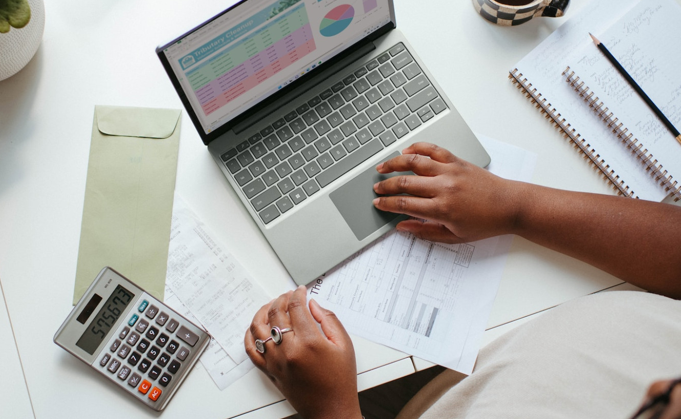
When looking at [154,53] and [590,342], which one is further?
[154,53]

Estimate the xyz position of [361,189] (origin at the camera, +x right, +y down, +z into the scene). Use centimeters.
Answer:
(3, -3, 80)

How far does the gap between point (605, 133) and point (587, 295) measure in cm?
26

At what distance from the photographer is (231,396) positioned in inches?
29.8

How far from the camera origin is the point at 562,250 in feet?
2.56

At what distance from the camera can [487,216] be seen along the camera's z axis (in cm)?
77

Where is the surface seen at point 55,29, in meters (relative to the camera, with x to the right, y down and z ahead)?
(-0.45, -0.29, 0.84)

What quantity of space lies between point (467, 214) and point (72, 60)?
2.16 feet

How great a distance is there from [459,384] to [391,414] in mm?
441

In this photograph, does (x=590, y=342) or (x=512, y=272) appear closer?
(x=590, y=342)

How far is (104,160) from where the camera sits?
801 mm

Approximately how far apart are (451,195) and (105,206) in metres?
0.51

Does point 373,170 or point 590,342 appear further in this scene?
point 373,170

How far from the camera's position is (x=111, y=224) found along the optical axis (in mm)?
786

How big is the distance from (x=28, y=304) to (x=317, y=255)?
0.41m

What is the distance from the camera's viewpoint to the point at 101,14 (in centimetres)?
85

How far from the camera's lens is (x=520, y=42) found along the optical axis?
860mm

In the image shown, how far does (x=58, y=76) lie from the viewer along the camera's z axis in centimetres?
83

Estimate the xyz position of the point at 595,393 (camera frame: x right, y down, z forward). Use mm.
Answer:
(292, 210, 611)

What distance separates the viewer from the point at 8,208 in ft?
2.59

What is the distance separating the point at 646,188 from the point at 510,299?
28 centimetres
